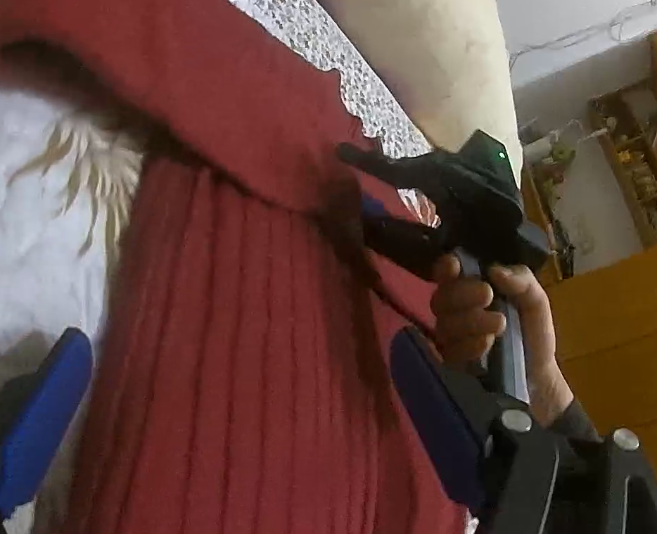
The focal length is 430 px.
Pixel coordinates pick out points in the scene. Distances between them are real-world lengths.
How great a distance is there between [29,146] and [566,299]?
6.785 feet

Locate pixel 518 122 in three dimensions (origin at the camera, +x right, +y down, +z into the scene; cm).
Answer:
(124.1, -86.4, 244.4)

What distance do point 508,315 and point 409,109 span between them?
0.586m

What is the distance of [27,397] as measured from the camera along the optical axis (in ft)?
0.252

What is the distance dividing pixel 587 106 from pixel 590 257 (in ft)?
3.333

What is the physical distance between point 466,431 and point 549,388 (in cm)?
28.8

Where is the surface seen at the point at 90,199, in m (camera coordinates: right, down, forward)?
(-0.086, -0.024, 0.138)

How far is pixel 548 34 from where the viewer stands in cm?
195.3

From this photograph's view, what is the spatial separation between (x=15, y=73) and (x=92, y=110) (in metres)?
0.038

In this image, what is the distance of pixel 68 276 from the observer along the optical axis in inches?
4.83

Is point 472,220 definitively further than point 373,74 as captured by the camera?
No

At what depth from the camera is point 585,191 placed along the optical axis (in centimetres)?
241.8

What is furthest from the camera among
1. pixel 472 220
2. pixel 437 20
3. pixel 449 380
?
pixel 437 20

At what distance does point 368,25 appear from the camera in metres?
0.615

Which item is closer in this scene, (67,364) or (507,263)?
(67,364)

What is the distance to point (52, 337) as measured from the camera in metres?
0.112

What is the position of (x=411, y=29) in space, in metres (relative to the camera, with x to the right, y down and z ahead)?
(0.151, -0.374, 0.613)

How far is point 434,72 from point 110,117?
2.191ft

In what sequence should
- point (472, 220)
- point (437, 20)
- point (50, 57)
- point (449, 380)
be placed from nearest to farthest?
point (449, 380), point (50, 57), point (472, 220), point (437, 20)

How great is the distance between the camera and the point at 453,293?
1.060 feet

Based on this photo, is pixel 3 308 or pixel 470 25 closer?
pixel 3 308

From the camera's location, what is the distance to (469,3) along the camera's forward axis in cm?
60.6

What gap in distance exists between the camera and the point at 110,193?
15.0 cm
